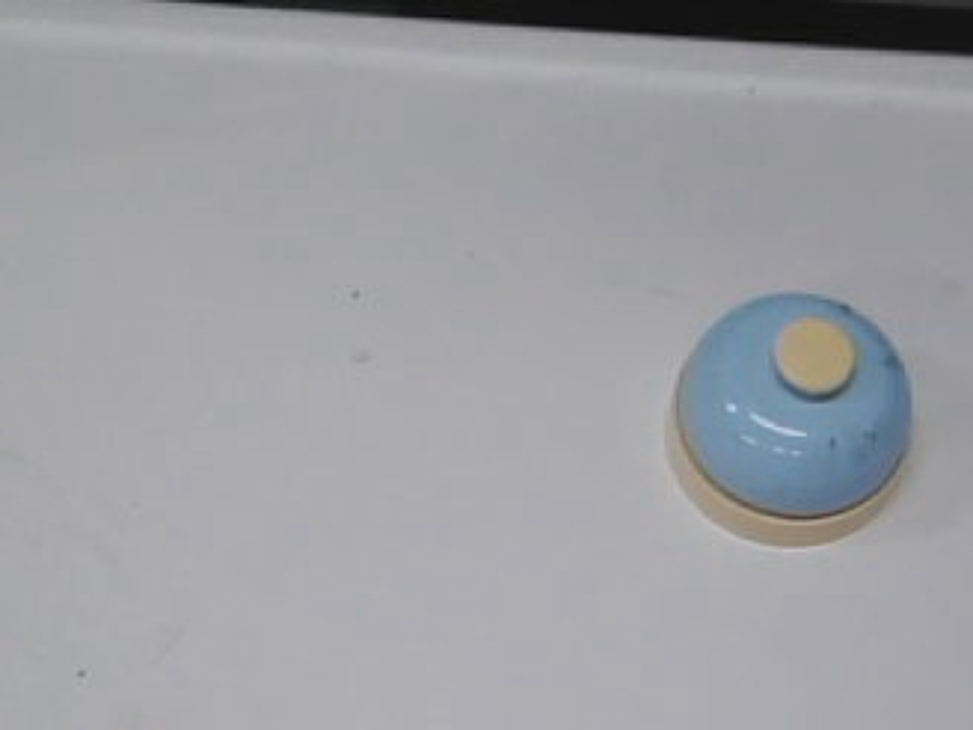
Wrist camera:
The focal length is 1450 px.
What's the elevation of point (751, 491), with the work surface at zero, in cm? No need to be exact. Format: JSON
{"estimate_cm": 2}

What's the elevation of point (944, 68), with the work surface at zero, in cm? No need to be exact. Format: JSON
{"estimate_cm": 0}

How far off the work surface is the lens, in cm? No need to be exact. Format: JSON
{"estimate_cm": 33}

